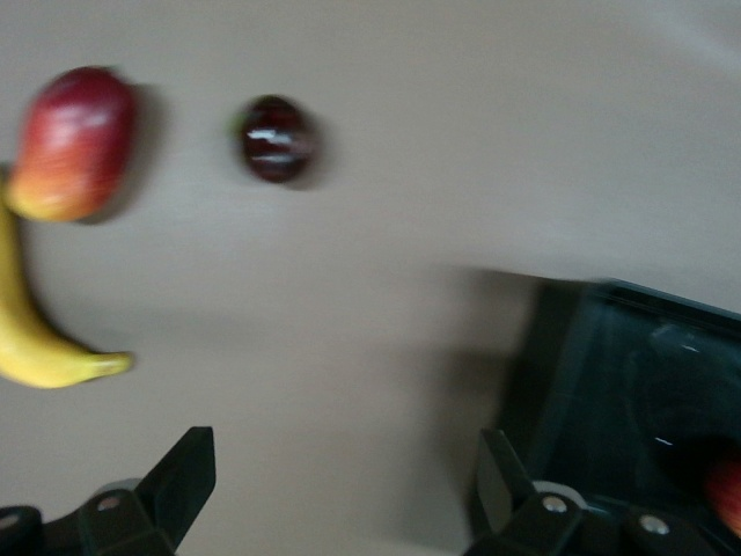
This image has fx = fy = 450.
(1) In the camera view, is neither 'the gripper is right of the banana seen at column 37, row 358' nor 'the banana seen at column 37, row 358 is left of the gripper' false?
Solution: Yes
(2) To set a cup down right next to the banana seen at column 37, row 358, which side of the image should it go on, left or right?
Solution: Left
